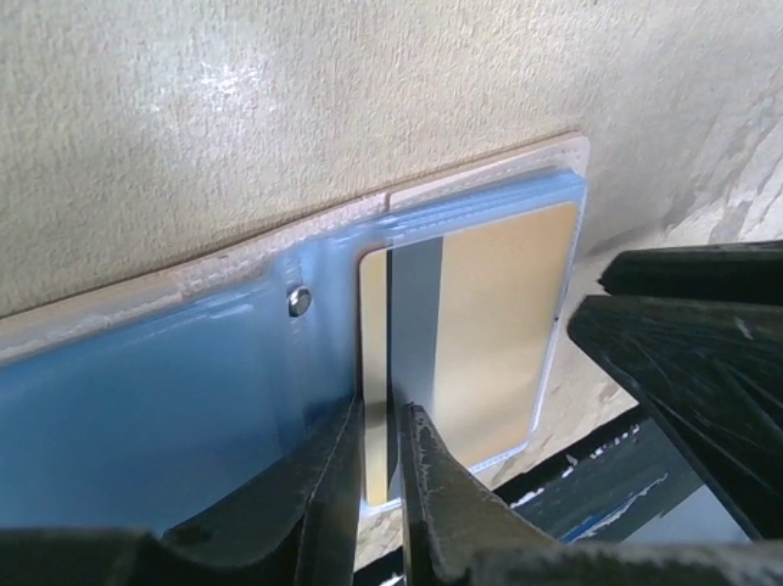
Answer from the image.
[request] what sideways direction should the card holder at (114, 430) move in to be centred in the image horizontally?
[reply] right
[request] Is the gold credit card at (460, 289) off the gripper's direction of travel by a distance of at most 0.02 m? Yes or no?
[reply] No
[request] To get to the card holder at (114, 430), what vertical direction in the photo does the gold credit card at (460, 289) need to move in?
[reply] down
